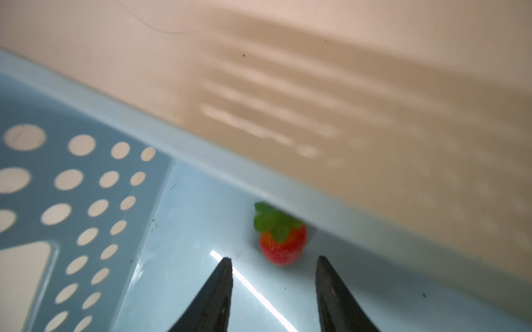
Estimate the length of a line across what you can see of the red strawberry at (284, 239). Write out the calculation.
Actual size ≈ 3.0 cm
Edges: (253, 224), (302, 249)
Apparent size = √((302 − 253)² + (249 − 224)²) = 55 px
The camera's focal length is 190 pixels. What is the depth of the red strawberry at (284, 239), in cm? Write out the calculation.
Distance = focal length × actual size / apparent size = 190 × 3.0 / 55 = 10.4 cm
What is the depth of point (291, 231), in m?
0.102
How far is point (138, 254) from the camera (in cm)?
12.8
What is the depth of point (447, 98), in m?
0.107
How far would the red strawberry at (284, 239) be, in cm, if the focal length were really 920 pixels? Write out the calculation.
Distance = focal length × actual size / apparent size = 920 × 3.0 / 55 = 50.2 cm
